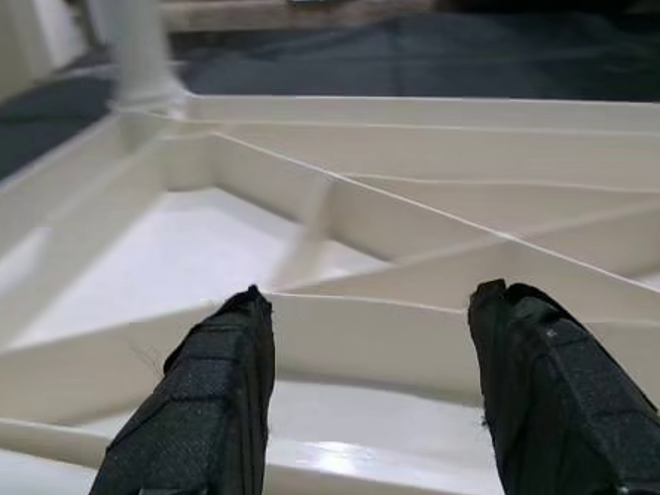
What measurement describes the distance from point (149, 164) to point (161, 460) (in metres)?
0.301

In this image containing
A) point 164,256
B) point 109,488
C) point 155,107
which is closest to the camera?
point 109,488

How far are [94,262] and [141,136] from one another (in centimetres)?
12.3

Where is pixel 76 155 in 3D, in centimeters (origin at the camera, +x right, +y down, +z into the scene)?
(-14.5, -5.3, 34.3)

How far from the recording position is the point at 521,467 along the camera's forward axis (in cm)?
8.2

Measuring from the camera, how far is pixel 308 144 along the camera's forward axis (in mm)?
359

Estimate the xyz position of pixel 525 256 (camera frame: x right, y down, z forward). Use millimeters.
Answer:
(70, 3, 221)

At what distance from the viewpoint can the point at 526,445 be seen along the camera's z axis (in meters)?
0.081

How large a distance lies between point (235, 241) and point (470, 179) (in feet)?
0.433

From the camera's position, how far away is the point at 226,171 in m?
0.343

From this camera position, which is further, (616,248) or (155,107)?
(155,107)

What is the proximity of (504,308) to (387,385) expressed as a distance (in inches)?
4.50

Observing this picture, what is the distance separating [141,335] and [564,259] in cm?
14.8

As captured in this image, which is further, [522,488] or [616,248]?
[616,248]

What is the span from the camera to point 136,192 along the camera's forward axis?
32.7 centimetres

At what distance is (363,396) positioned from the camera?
0.198 m

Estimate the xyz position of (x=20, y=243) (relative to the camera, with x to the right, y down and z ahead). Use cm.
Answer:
(-14.7, -0.2, 28.4)

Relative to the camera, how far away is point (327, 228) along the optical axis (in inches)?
11.45

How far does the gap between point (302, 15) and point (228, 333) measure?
1044mm

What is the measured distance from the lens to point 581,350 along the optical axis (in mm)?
78

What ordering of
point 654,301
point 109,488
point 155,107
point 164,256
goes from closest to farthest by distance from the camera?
point 109,488
point 654,301
point 164,256
point 155,107

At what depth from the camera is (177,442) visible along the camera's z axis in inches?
2.60

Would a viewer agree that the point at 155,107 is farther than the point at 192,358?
Yes
